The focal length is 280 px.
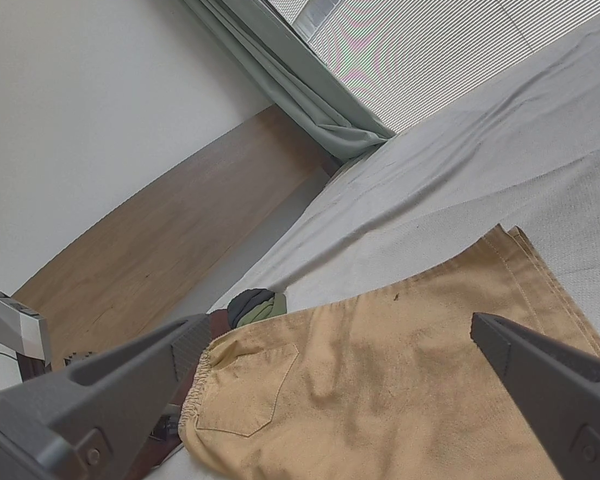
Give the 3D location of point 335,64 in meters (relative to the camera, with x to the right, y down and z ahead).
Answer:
(0.142, -0.756, 1.062)

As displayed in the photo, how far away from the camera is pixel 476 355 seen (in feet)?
0.581

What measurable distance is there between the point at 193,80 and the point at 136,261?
32.78 inches

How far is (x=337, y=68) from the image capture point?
106.9 centimetres

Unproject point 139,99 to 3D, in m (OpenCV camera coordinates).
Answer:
(-0.704, -0.556, 1.025)

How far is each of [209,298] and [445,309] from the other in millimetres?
918

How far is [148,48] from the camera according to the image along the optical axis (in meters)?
1.058

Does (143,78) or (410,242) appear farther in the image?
(143,78)

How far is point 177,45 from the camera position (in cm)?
112.6

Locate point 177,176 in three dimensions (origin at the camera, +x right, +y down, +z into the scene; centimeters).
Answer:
(-48.1, -22.9, 104.6)

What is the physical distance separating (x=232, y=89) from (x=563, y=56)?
51.49 inches

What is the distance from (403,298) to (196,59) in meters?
1.418

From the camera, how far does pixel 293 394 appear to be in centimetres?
28.2

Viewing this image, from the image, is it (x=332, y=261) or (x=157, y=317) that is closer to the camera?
(x=332, y=261)

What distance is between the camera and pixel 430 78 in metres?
0.878

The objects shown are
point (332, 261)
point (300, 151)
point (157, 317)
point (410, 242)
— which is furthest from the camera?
point (300, 151)

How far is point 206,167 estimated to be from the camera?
1.101 m

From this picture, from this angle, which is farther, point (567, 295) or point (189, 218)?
point (189, 218)

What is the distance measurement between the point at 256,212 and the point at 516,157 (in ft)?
3.193

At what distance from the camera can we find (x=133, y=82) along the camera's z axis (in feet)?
3.343

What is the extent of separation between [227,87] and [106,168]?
663 millimetres

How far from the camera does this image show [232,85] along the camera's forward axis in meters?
1.228

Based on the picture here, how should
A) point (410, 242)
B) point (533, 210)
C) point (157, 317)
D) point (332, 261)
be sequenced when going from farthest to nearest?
point (157, 317), point (332, 261), point (410, 242), point (533, 210)
